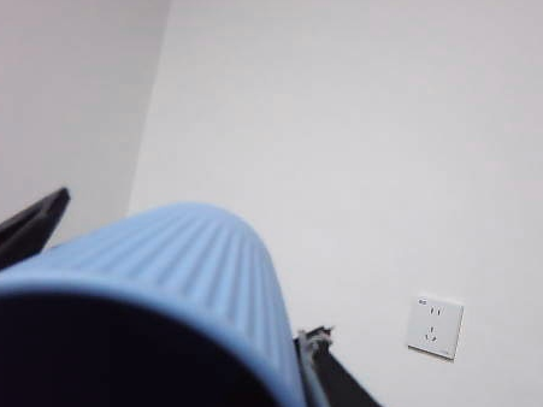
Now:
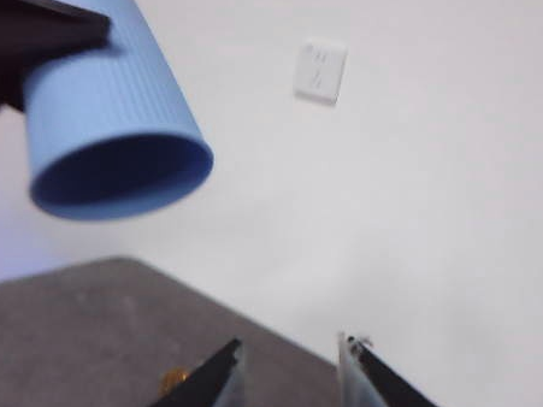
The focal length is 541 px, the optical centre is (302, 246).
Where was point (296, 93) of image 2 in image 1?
[409, 347]
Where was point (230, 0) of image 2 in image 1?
[342, 259]
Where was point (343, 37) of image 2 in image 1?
[457, 294]
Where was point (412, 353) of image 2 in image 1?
out of view
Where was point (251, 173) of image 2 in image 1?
out of view
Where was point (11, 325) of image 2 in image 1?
out of view
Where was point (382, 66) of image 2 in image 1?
[502, 323]
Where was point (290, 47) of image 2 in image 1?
[402, 302]
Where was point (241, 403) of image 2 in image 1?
on the gripper
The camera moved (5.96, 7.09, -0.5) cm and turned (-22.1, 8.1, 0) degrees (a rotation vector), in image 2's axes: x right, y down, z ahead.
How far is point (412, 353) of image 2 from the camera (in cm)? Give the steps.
Match in image 1: out of view, so can't triangulate
Depth by eye ≈ 92.9 cm
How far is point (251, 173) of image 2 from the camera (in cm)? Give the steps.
Match in image 1: out of view, so can't triangulate
Depth by eye ≈ 102.1 cm
